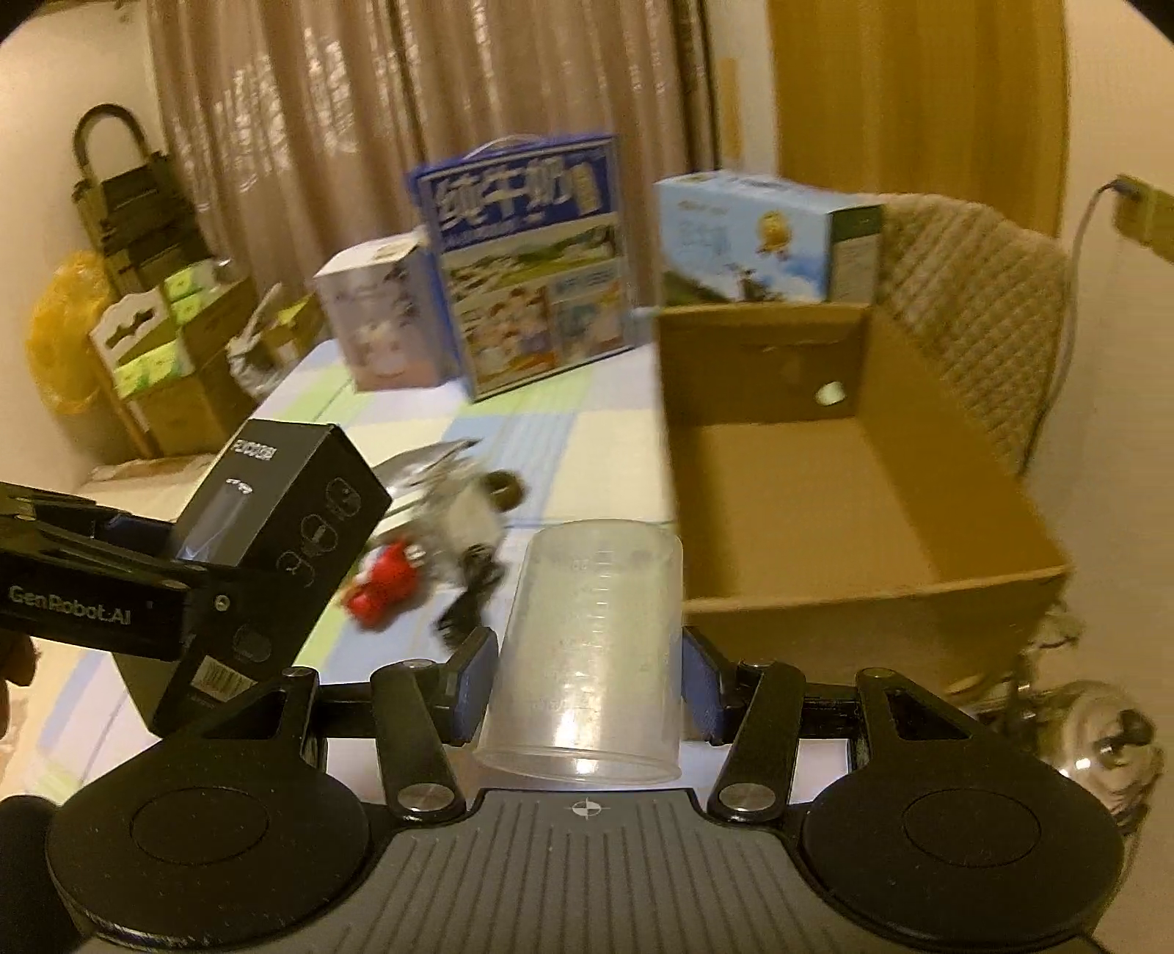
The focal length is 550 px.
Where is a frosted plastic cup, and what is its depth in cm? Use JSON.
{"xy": [585, 704], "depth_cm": 11.3}
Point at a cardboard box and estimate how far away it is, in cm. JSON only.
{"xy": [853, 525], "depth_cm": 42.4}
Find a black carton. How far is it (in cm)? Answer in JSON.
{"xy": [287, 508], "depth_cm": 16.8}
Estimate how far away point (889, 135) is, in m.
0.55
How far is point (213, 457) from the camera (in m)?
1.20
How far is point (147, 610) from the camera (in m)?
0.10
